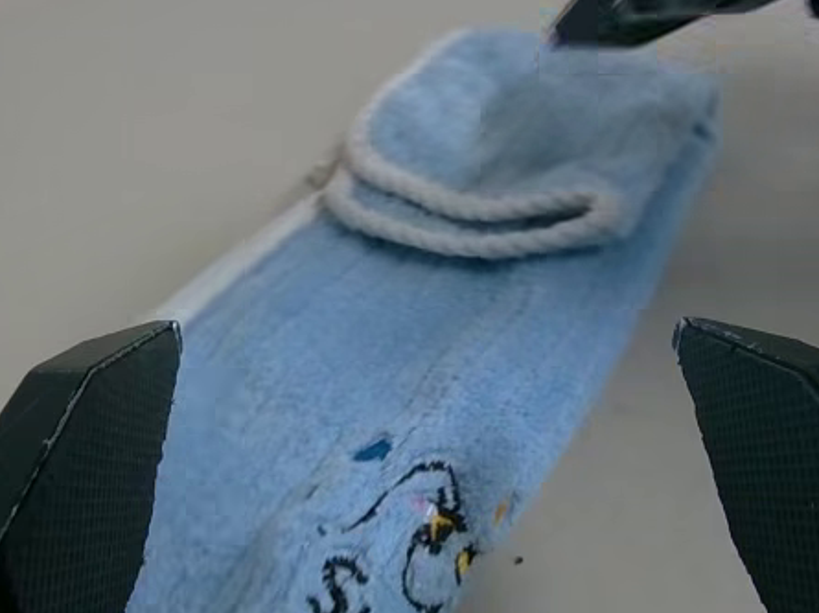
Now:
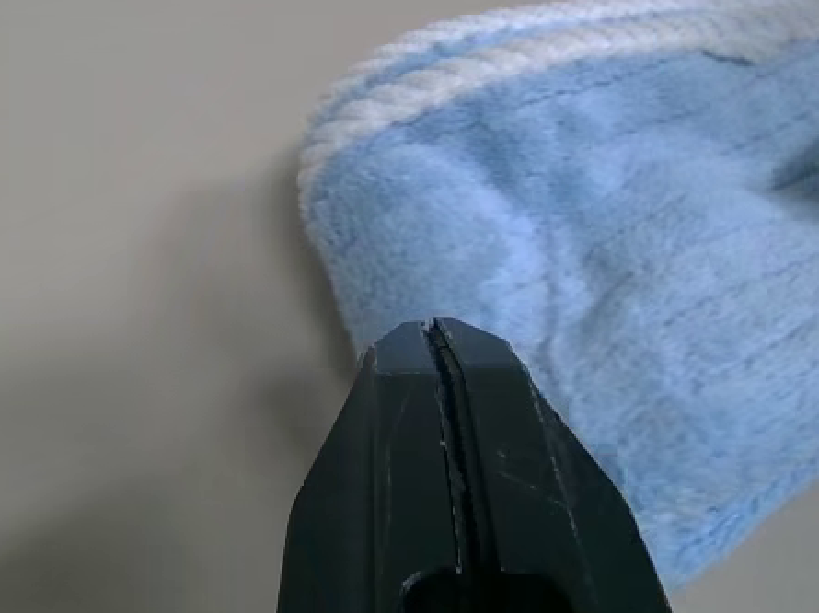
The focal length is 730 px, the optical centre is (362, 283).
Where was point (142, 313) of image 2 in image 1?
hidden
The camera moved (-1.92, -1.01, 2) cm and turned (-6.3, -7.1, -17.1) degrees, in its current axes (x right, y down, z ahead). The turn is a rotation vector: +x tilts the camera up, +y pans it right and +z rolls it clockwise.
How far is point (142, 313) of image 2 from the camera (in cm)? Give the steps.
Same point in image 1: hidden, so can't triangulate
Depth ≈ 16.0 cm
